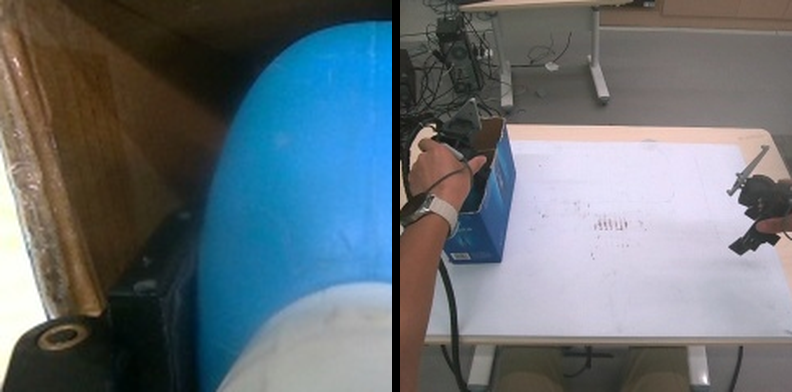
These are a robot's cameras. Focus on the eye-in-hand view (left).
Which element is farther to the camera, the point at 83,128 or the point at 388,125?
the point at 83,128

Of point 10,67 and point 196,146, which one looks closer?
point 10,67

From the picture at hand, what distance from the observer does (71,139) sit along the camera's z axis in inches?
3.60

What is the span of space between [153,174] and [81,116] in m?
0.03

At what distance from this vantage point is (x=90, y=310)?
0.08 m

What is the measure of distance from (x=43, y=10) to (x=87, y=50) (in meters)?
0.01

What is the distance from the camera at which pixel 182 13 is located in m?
0.12

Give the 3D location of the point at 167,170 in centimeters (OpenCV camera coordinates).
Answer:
(-0.6, -0.6, 12.2)

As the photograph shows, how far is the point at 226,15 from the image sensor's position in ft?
0.43

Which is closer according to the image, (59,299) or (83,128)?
(59,299)

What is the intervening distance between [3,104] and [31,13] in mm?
16

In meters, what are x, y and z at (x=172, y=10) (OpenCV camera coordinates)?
(-0.005, -0.042, 0.120)

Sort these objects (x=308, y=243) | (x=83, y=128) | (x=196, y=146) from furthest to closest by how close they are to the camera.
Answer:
(x=196, y=146) > (x=83, y=128) > (x=308, y=243)

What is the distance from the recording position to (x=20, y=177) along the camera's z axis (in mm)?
82

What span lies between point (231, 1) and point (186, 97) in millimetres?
30

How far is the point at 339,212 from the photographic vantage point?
0.223 ft

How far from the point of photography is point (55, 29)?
0.09 m

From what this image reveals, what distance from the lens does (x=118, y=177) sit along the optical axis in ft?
0.34

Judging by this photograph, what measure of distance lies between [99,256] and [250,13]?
3.25 inches

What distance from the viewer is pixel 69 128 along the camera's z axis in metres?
0.09

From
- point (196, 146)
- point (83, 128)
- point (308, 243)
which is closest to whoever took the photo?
point (308, 243)

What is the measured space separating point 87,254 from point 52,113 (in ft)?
0.08

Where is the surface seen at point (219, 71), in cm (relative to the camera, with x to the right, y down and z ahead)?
(0.8, -4.0, 16.8)
